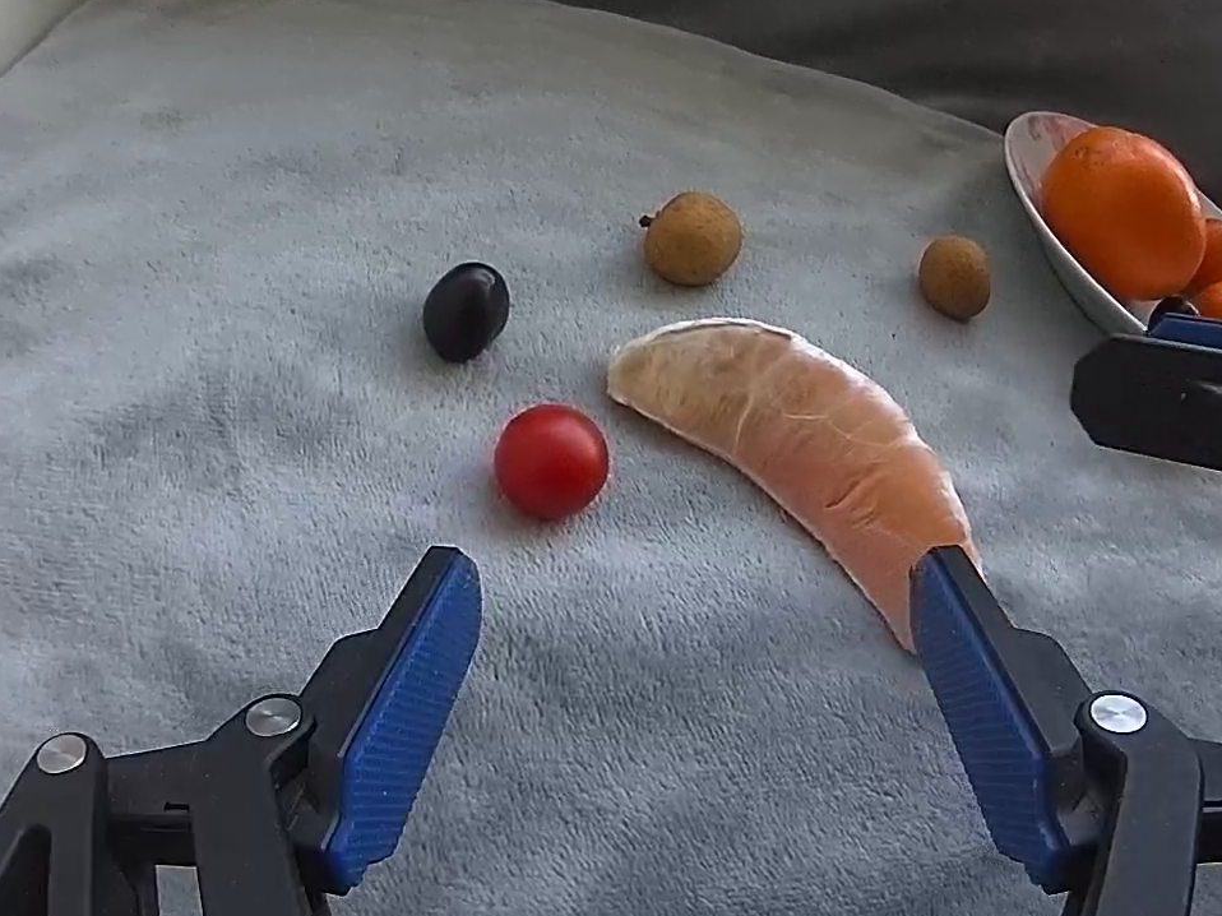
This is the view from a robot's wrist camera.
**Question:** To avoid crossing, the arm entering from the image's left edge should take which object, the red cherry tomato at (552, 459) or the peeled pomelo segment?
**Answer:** The red cherry tomato

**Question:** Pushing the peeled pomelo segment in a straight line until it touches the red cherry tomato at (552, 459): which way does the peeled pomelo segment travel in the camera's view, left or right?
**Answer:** Left

